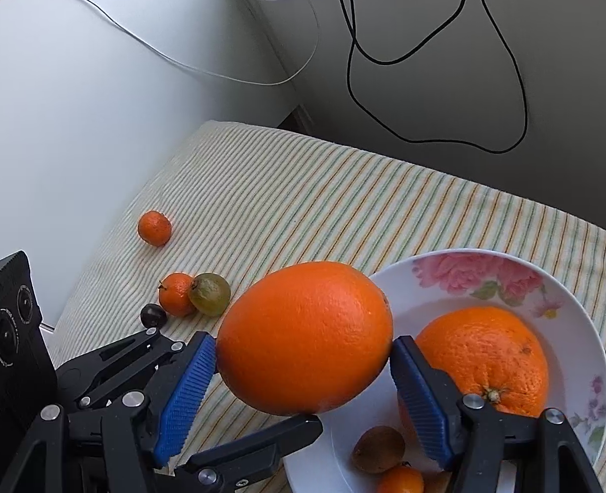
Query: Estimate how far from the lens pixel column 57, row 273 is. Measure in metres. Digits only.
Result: 0.347
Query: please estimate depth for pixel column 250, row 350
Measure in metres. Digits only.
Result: 0.103
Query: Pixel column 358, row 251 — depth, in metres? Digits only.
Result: 0.218
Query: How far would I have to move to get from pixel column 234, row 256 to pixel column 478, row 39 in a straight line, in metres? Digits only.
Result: 0.367
